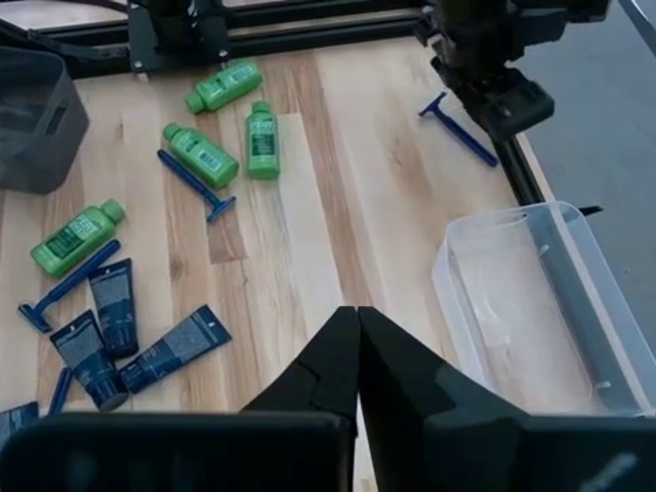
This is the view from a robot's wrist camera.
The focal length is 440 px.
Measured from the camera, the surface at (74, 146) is 49.7 centimeters away.
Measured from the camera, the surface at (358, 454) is 41.1 centimeters away.
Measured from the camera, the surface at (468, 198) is 52.8 centimeters away.
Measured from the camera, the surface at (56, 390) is 40.9 centimeters away.
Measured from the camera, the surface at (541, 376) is 44.8 centimeters away.
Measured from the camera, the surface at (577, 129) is 173.3 centimeters away.
